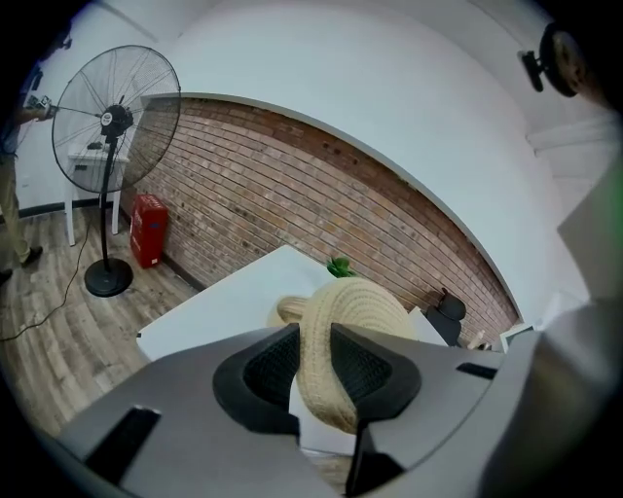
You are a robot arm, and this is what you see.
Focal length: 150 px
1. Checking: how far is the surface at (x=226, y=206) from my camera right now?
approximately 87.3 centimetres
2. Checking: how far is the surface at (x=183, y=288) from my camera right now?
approximately 97.6 centimetres
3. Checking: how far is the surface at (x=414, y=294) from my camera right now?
approximately 90.4 centimetres
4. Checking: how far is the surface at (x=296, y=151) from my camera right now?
approximately 76.4 centimetres
